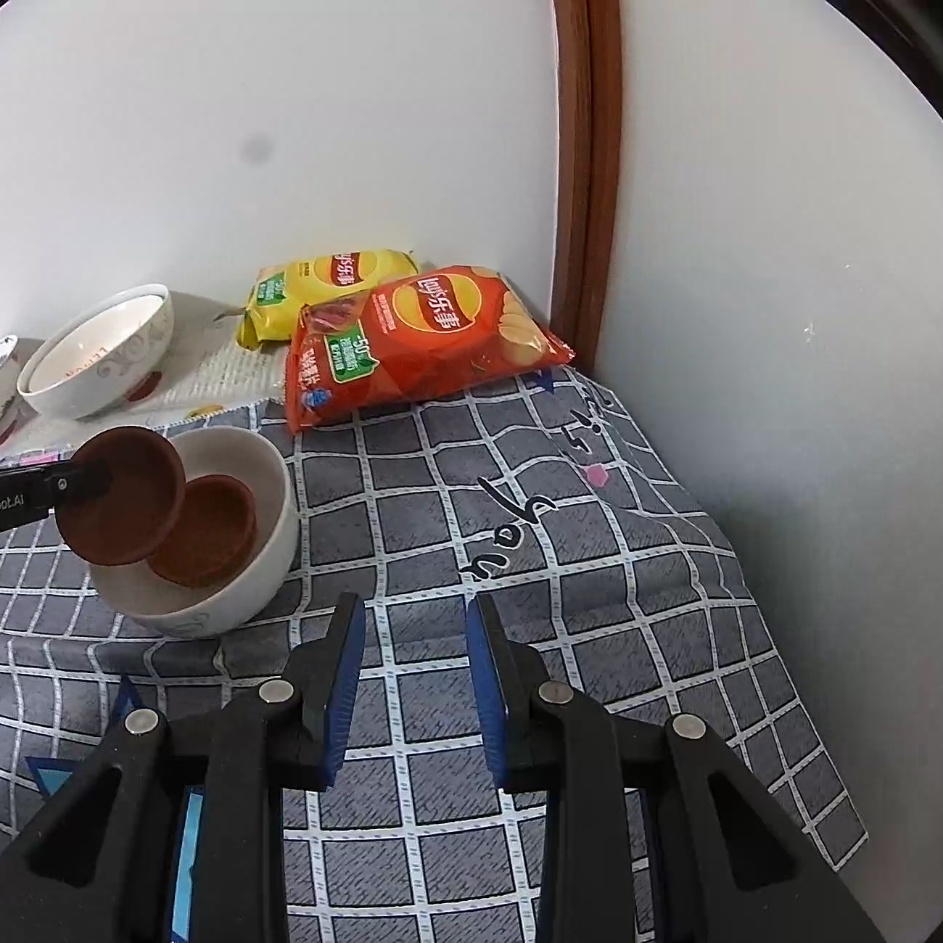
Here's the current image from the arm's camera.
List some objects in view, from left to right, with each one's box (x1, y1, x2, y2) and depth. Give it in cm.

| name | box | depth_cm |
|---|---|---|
| white bowl | [17, 284, 174, 419] | 30.4 |
| white bowl | [90, 427, 298, 638] | 19.8 |
| yellow chip bag | [236, 250, 418, 350] | 36.4 |
| red chip bag | [286, 266, 575, 432] | 29.1 |

